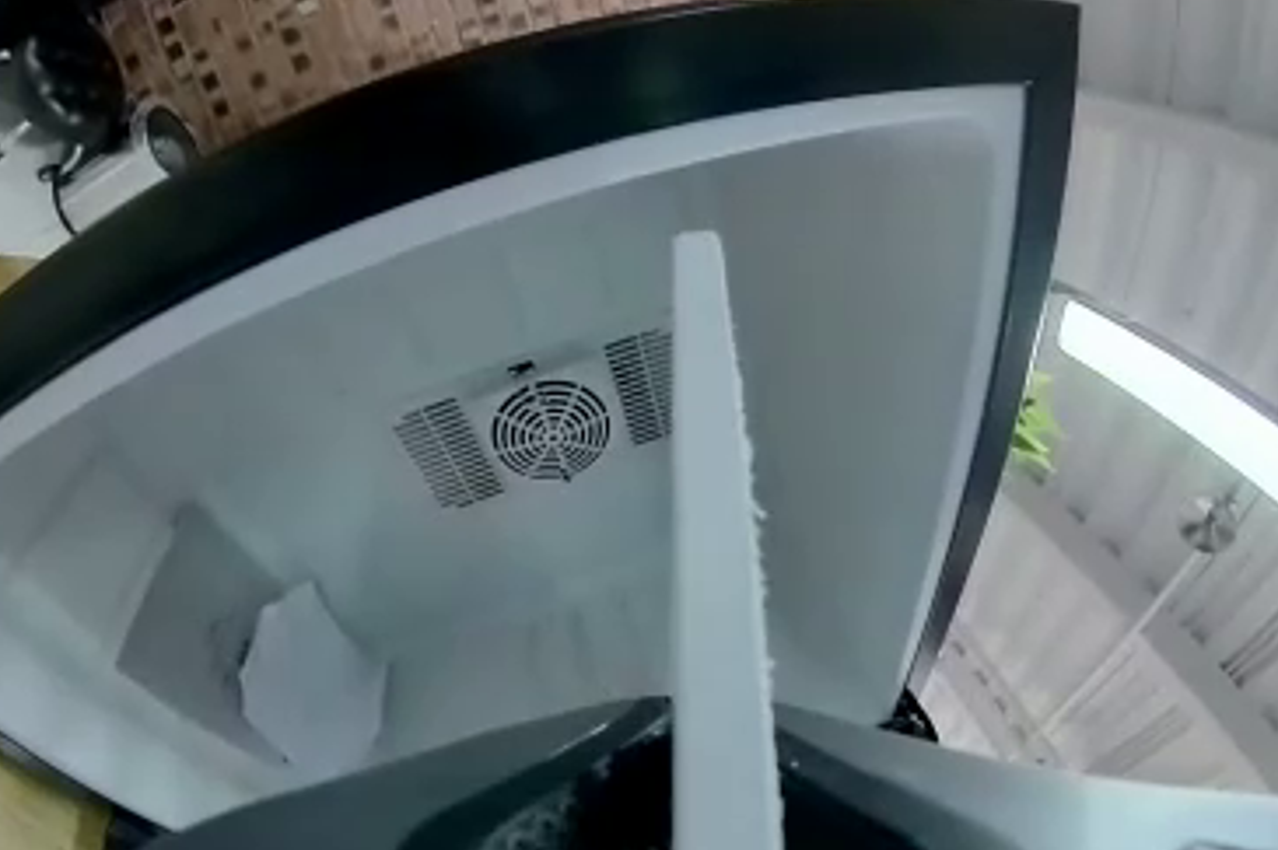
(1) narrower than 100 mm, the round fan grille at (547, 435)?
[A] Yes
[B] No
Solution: A
